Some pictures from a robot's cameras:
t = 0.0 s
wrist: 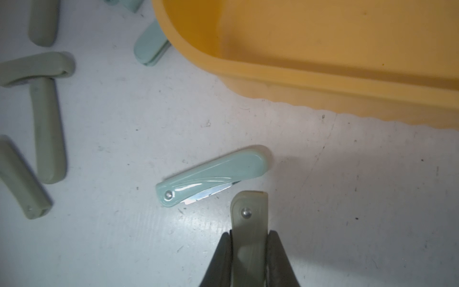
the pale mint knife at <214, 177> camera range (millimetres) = 128
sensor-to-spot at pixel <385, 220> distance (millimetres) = 113
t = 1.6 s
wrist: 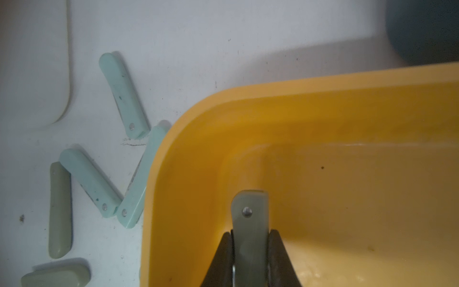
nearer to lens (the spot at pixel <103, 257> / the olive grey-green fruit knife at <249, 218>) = olive grey-green fruit knife at <249, 218>
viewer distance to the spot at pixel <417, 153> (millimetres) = 100
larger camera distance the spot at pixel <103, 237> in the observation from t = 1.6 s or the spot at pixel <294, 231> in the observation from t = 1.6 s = spot at pixel <103, 237> in the observation from t = 1.6 s
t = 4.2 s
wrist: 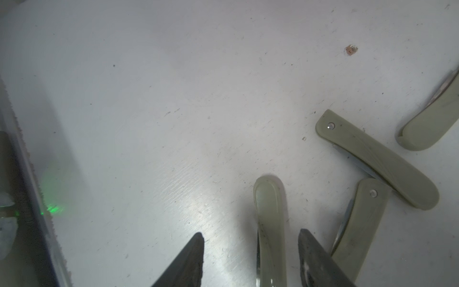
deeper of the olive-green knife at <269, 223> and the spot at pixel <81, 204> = spot at pixel <81, 204>
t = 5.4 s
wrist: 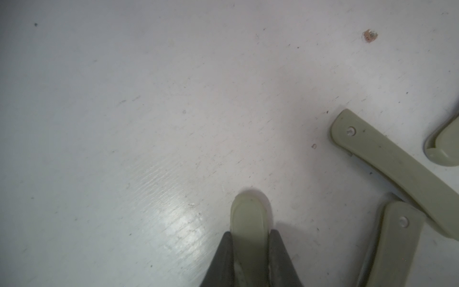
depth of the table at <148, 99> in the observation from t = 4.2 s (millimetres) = 170
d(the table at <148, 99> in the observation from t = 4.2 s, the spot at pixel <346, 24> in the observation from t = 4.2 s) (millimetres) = 215
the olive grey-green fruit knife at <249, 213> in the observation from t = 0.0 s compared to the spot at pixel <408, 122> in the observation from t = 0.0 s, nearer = olive grey-green fruit knife at <249, 213> in the observation from t = 0.0 s
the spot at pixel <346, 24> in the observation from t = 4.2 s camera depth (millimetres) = 162
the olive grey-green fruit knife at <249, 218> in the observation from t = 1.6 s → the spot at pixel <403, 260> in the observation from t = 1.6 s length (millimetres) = 105
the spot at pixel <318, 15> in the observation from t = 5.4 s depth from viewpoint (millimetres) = 129
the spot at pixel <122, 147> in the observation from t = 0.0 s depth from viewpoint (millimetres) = 149
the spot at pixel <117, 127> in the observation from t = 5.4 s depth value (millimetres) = 109
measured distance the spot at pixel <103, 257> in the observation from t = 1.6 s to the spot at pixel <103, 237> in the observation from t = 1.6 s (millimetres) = 19
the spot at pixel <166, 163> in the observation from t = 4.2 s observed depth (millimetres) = 153
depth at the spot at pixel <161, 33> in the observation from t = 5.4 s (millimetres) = 124
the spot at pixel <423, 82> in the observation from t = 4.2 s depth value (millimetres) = 140
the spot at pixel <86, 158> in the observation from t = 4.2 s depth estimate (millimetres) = 164
